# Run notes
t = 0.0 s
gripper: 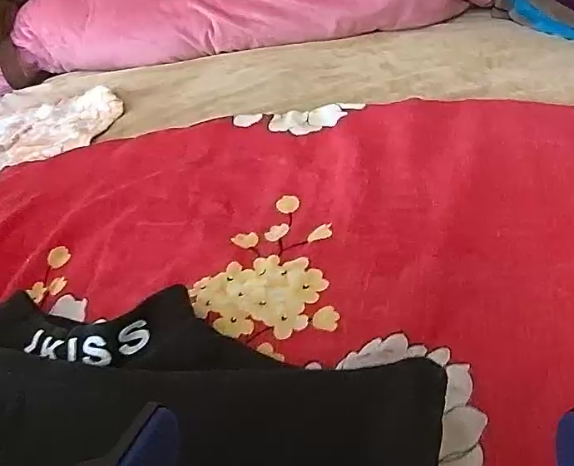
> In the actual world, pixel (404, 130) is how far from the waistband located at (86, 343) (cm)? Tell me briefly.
Best guess: 26.8 centimeters.
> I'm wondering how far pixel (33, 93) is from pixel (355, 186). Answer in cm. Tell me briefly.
approx 76.4 centimeters
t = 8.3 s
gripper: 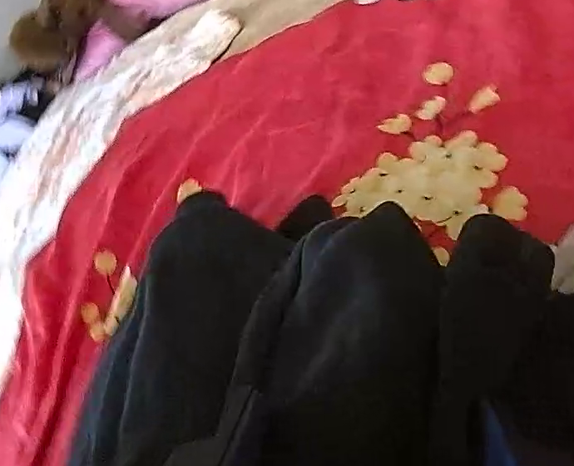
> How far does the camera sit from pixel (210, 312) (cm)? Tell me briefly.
About 16.6 centimeters from the camera.
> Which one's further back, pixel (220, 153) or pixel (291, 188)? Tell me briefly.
Pixel (220, 153) is the more distant one.
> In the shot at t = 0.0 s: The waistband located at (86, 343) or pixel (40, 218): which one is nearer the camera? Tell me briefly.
Closer: the waistband located at (86, 343)
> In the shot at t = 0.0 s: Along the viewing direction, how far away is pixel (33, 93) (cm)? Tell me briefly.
Its depth is about 84.7 centimeters.
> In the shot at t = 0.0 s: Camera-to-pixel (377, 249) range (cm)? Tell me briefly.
Its depth is about 29.4 centimeters.
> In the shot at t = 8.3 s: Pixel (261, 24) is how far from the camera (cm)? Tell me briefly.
I'd estimate 55.0 centimeters.
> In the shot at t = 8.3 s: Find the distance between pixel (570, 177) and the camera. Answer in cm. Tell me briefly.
Around 17.9 centimeters.
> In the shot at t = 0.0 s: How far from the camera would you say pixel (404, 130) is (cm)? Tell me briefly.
Maybe 37.7 centimeters.
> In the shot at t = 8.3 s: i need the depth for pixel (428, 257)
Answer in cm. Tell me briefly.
Roughly 13.2 centimeters.
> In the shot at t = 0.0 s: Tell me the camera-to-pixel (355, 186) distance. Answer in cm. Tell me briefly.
It's 34.4 centimeters away.
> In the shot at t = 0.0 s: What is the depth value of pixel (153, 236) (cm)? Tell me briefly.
Its depth is about 35.8 centimeters.
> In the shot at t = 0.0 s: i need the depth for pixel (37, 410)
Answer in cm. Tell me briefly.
Around 23.9 centimeters.
